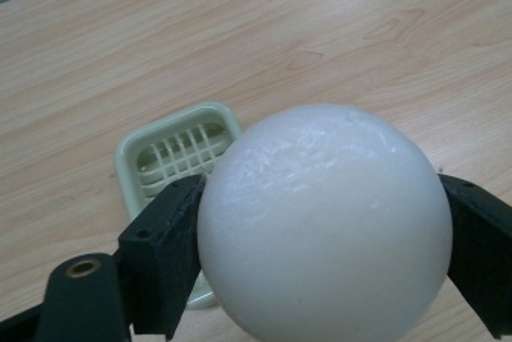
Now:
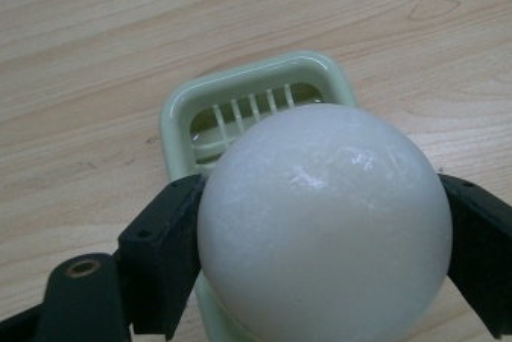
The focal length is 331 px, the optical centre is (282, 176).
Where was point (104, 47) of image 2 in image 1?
[76, 115]
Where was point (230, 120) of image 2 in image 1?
[164, 155]
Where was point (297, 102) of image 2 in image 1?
[210, 136]
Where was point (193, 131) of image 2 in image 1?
[139, 165]
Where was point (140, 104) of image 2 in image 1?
[104, 151]
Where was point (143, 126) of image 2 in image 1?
[107, 166]
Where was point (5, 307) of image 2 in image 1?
[14, 306]
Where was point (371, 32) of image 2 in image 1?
[263, 82]
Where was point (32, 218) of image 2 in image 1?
[30, 240]
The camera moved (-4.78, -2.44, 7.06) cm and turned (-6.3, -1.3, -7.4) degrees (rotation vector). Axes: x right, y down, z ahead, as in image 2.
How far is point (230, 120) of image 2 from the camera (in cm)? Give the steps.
Same point in image 1: (164, 155)
Lens distortion: small
Corrected for the turn = (164, 155) rotated by (6.3, 1.3, 7.4) degrees = (177, 104)
Disparity in x = 177 - 230 = -53 px
Pixels from centre = 177 - 282 = -105 px
Depth = (focal length · move right - pixels from centre · move ahead) / disparity = (331 · (-4.78) - (-105) · 7.06) / (-53) = (-1582.18 - (-741.3)) / (-53) = -840.88 / (-53) = 15.9 cm
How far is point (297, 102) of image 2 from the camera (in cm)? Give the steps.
Same point in image 1: (210, 136)
Lens distortion: small
Corrected for the turn = (210, 136) rotated by (6.3, 1.3, 7.4) degrees = (225, 90)
Disparity in x = 225 - 297 = -72 px
Pixels from centre = 225 - 282 = -57 px
Depth = (focal length · move right - pixels from centre · move ahead) / disparity = (331 · (-4.78) - (-57) · 7.06) / (-72) = (-1582.18 - (-402.42)) / (-72) = -1179.76 / (-72) = 16.4 cm
